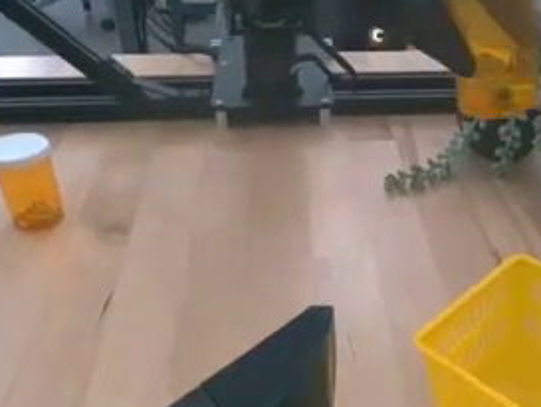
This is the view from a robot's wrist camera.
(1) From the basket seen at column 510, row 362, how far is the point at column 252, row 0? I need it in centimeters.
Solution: Close to 36.7 centimeters.
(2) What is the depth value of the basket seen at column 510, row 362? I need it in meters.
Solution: The camera is 0.384 meters from the basket seen at column 510, row 362.
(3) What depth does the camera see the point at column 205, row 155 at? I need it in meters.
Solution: The camera is 0.634 meters from the point at column 205, row 155.
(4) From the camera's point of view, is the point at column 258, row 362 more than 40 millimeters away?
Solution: yes
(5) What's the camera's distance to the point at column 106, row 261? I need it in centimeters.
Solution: About 50.3 centimeters.
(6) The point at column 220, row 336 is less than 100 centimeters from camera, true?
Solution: yes
